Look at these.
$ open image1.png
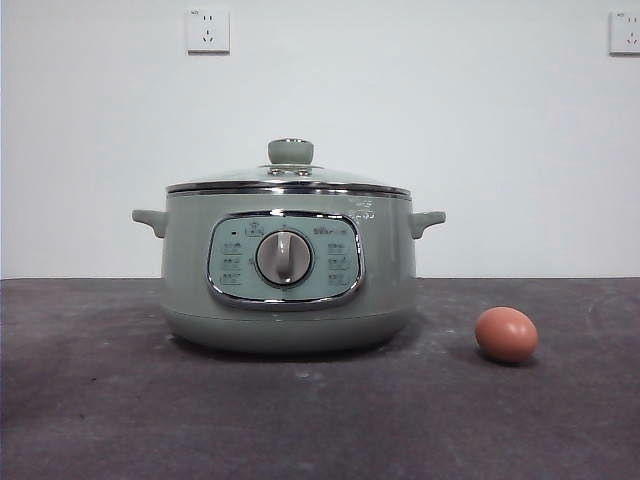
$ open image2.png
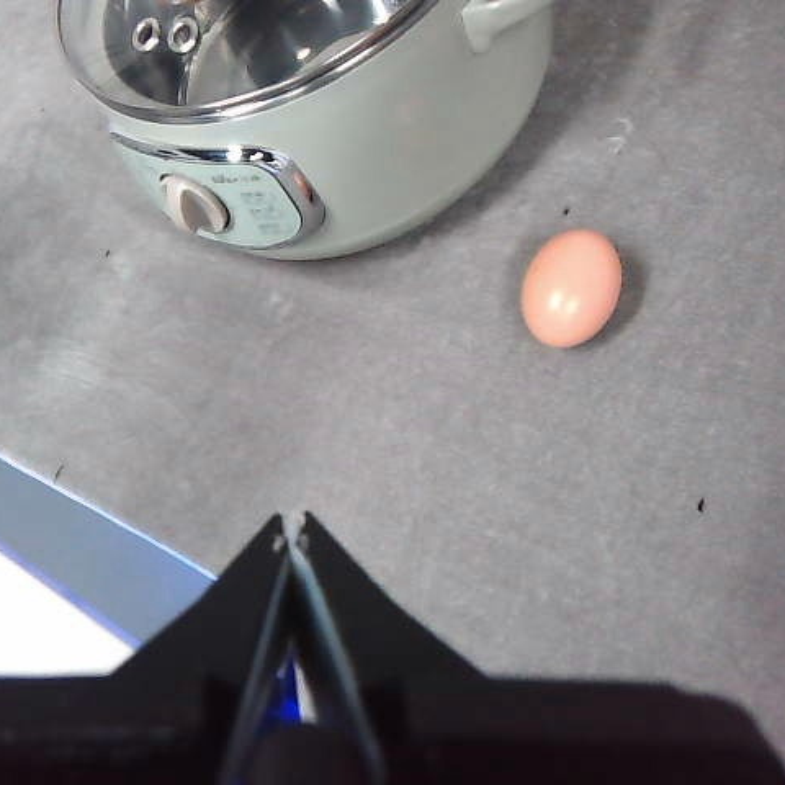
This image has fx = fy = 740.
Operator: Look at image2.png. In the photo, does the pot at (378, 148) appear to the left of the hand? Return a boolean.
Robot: false
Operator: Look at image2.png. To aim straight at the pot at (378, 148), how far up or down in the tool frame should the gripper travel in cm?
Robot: up by 5.3
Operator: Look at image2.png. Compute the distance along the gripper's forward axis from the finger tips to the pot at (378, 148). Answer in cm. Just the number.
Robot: 24.3
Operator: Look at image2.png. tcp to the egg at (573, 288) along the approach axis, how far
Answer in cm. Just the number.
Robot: 21.5
